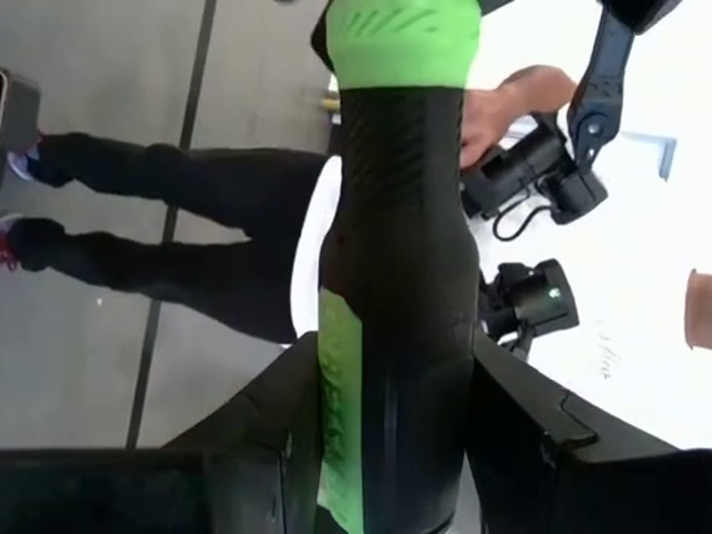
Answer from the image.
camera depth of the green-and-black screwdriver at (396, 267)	0.077 meters
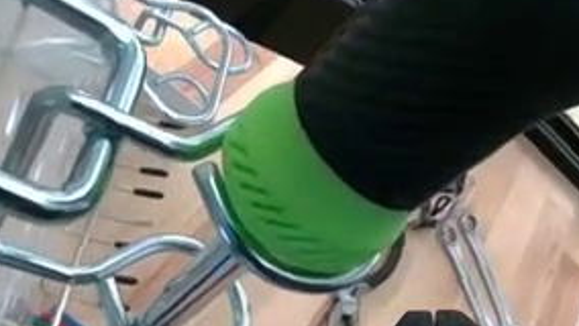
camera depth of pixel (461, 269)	0.597 meters
